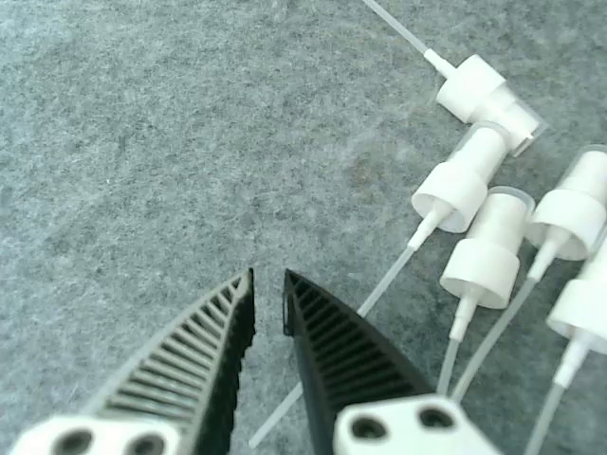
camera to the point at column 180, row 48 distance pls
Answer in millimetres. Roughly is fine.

Looks like 194mm.

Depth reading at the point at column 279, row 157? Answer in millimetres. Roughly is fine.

Around 175mm.

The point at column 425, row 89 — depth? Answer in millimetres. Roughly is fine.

Looks like 179mm.

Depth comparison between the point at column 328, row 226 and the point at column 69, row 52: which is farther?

The point at column 69, row 52 is farther.

